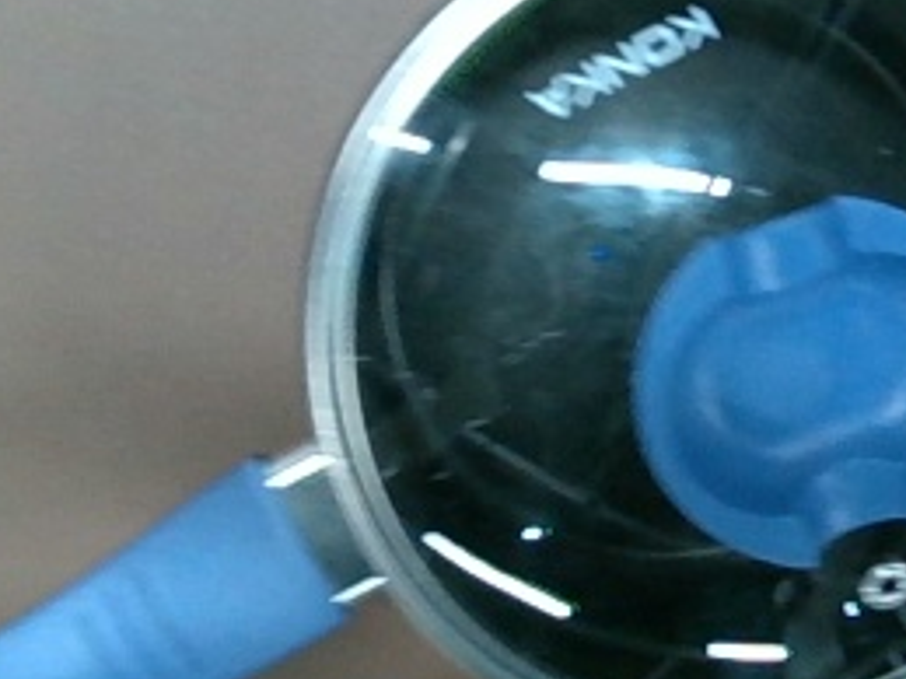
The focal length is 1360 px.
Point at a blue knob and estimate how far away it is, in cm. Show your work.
Pixel: (820, 393)
Opposite edges: (767, 224), (870, 522)
Size in the image = √((870 − 767)² + (522 − 224)²) = 315 px
Real size ≈ 5.0 cm
Distance = focal length × real size ÷ size in the image = 1360 × 5.0 ÷ 315 = 21.6 cm
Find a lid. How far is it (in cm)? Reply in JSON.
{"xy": [750, 264], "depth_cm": 21.0}
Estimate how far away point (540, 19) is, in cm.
24.6
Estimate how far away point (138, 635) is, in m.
0.261
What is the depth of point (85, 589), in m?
0.263
